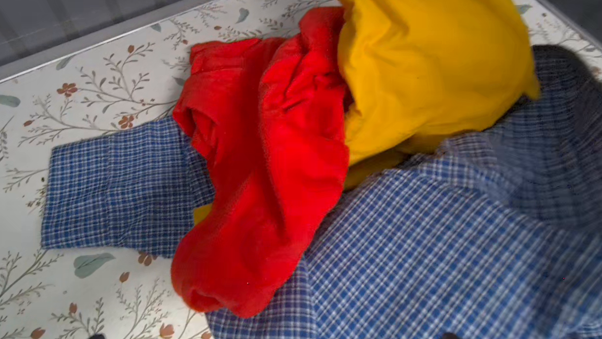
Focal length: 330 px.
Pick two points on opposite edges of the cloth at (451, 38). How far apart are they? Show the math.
Real span: about 14.3 cm
Edges: (338, 51), (527, 31)
Apparent span = sqrt((527 - 338)^2 + (51 - 31)^2) = 190 px
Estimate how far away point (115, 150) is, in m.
0.32
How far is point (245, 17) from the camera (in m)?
0.41
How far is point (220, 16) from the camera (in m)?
0.41
